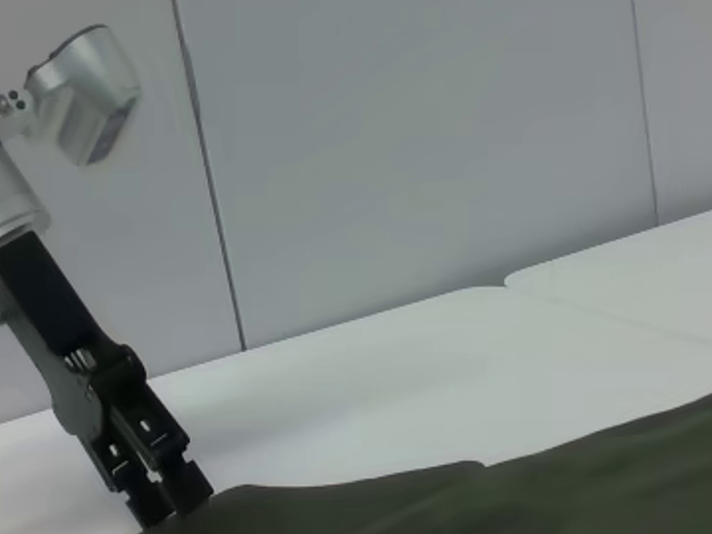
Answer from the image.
straight-line distance the spot at pixel column 200, row 6 to the spot at pixel column 105, row 374 (cm): 35
depth to the spot at pixel column 536, row 212 (cm): 99
nearest to cam (the spot at pixel column 402, row 184|the spot at pixel column 105, row 374): spot at pixel column 105, row 374
the spot at pixel column 200, row 6/the spot at pixel column 475, row 483 closer to camera: spot at pixel column 475, row 483
the spot at pixel column 410, row 503 distance from viewpoint (cm): 57
measured distance the spot at pixel column 410, row 503 to the spot at pixel column 206, row 145 (cm): 37
